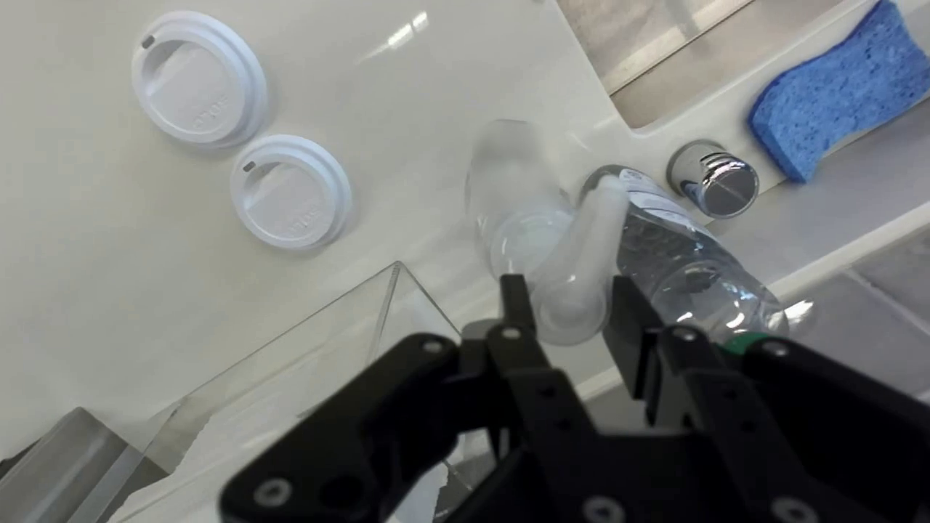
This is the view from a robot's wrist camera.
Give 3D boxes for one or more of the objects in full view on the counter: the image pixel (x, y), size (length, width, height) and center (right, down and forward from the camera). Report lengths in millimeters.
- white cup lid: [195, 78]; [86, 82, 19]; [-180, -124, 371] mm
- white cup lid: [289, 192]; [84, 83, 18]; [-130, -53, 404] mm

